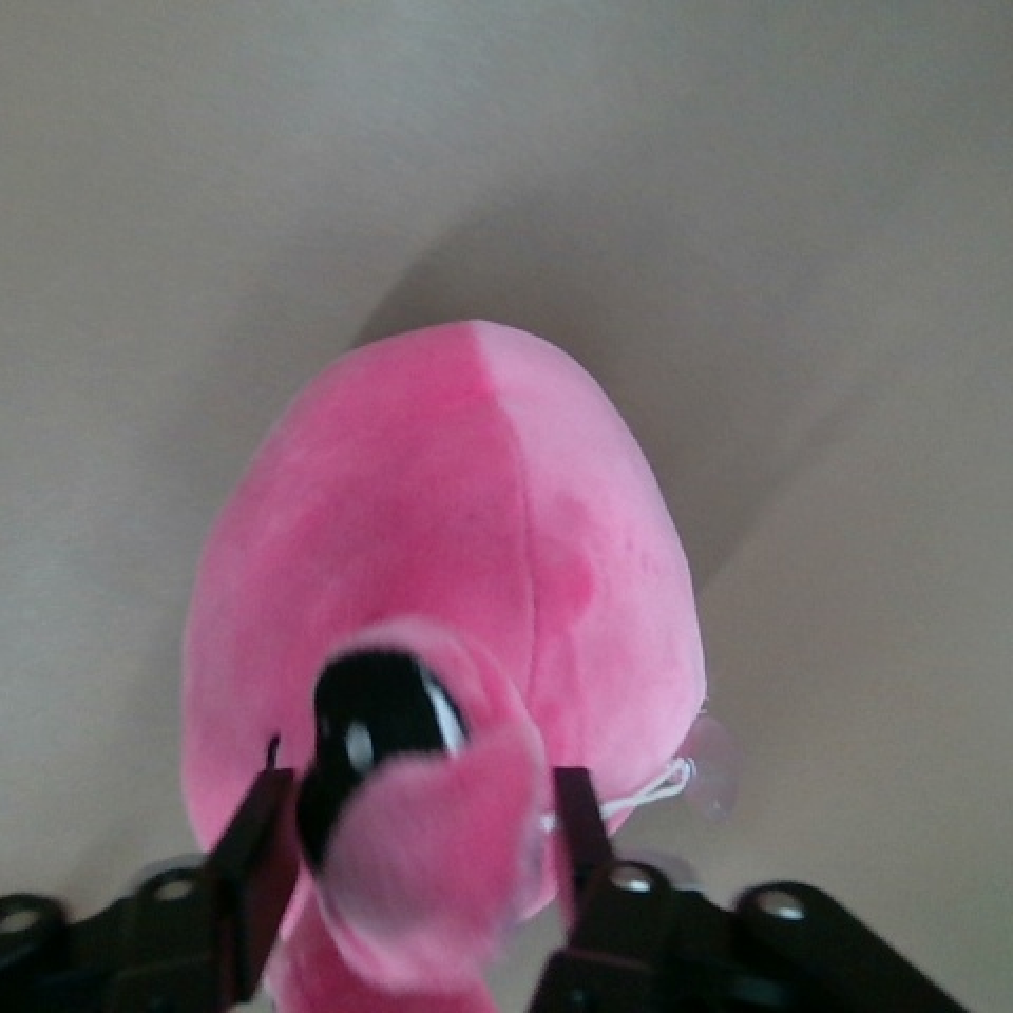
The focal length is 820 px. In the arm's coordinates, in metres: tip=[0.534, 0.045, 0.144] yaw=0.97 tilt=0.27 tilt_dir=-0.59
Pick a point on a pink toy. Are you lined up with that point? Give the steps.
Pink toy: pixel (473, 528)
Going straight down, the gripper lands at: (424, 806)
Gap right in the picture ~ 0.010 m
Gap up in the picture ~ 0.048 m
Picture right, in the arm's axes = (cos(yaw), sin(yaw)) = (cos(0.97), sin(0.97)) = (0.565, 0.825)
Picture up, in the arm's axes = (-sin(yaw), cos(yaw)) = (-0.825, 0.565)
Move = gap right * picture right + gap up * picture up = 0.010 * (0.565, 0.825) + 0.048 * (-0.825, 0.565) = (-0.034, 0.035) m
Target = tip + move = (0.534, 0.045) + (-0.034, 0.035) = (0.500, 0.080) m
Length of the move = sqrt((-0.034)**2 + 0.035**2) = 0.049 m
Lined up (within 0.02 m)? 0.049 >= 0.02, so no
